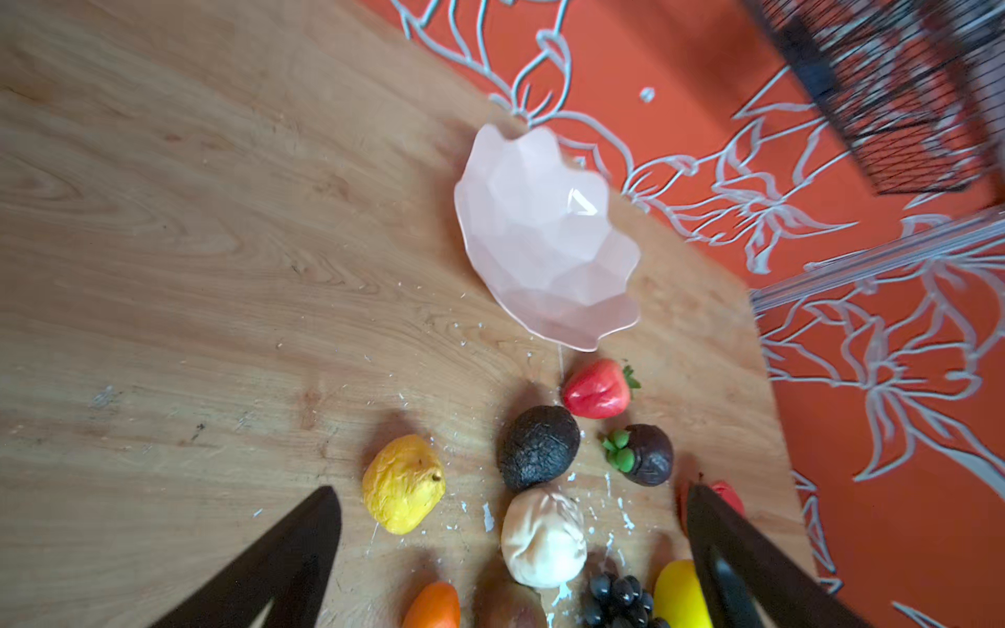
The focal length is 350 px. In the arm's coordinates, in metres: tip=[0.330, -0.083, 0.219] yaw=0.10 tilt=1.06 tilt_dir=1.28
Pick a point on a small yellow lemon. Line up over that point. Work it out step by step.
Small yellow lemon: at (678, 600)
Where the gripper would land: (344, 496)
Gap right in the image: about 0.319 m
Gap up in the image: about -0.086 m
Image right, in the arm's axes = (cos(yaw), sin(yaw)) = (cos(0.10), sin(0.10)) = (0.995, 0.100)
Image up, in the arm's axes = (-sin(yaw), cos(yaw)) = (-0.100, 0.995)
Move = gap right * image right + gap up * image up = 0.319 * (0.995, 0.100) + (-0.086) * (-0.100, 0.995) = (0.326, -0.054) m
Goal = tip + move = (0.330, -0.083) + (0.326, -0.054) = (0.656, -0.137) m
Length of the move = sqrt(0.326^2 + (-0.054)^2) = 0.330 m
Lined up to begin with (within 0.02 m)? 0.330 >= 0.02, so no
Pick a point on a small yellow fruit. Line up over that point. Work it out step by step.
Small yellow fruit: at (403, 478)
Where the gripper would land: (344, 496)
Gap right in the image: about 0.025 m
Gap up in the image: about 0.011 m
Image right, in the arm's axes = (cos(yaw), sin(yaw)) = (cos(0.10), sin(0.10)) = (0.995, 0.100)
Image up, in the arm's axes = (-sin(yaw), cos(yaw)) = (-0.100, 0.995)
Move = gap right * image right + gap up * image up = 0.025 * (0.995, 0.100) + 0.011 * (-0.100, 0.995) = (0.024, 0.013) m
Goal = tip + move = (0.330, -0.083) + (0.024, 0.013) = (0.354, -0.070) m
Length of the move = sqrt(0.024^2 + 0.013^2) = 0.027 m
Lined up to begin with (within 0.02 m)? 0.027 >= 0.02, so no
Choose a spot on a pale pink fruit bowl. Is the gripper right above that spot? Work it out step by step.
Pale pink fruit bowl: at (553, 260)
Where the gripper would land: (344, 496)
Gap right in the image: about 0.197 m
Gap up in the image: about 0.249 m
Image right, in the arm's axes = (cos(yaw), sin(yaw)) = (cos(0.10), sin(0.10)) = (0.995, 0.100)
Image up, in the arm's axes = (-sin(yaw), cos(yaw)) = (-0.100, 0.995)
Move = gap right * image right + gap up * image up = 0.197 * (0.995, 0.100) + 0.249 * (-0.100, 0.995) = (0.171, 0.267) m
Goal = tip + move = (0.330, -0.083) + (0.171, 0.267) = (0.501, 0.184) m
Length of the move = sqrt(0.171^2 + 0.267^2) = 0.317 m
Lined up (within 0.02 m)? 0.317 >= 0.02, so no
